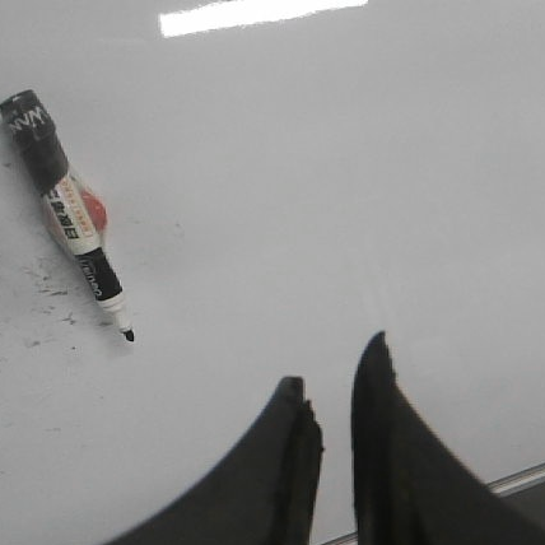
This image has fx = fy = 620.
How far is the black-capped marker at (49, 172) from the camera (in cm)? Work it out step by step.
Actual size: about 11.2 cm
Endpoints: (6, 99), (124, 299)
Size in the image = sqrt((124 - 6)^2 + (299 - 99)^2) = 232 px
Distance from the camera = focal length * actual size / size in the image = 620 * 11.2 / 232 = 29.9 cm
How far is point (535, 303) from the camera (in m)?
0.45
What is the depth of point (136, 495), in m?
0.41
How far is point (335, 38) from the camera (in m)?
0.35
